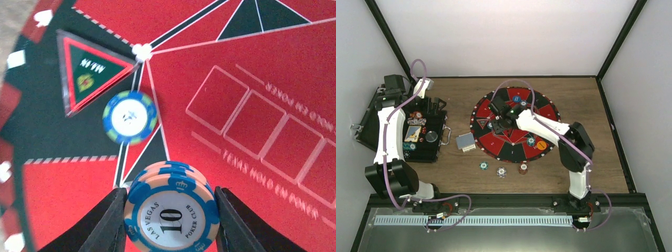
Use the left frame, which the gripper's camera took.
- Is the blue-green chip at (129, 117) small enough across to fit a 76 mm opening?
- yes
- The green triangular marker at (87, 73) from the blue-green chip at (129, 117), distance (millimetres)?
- 53 mm
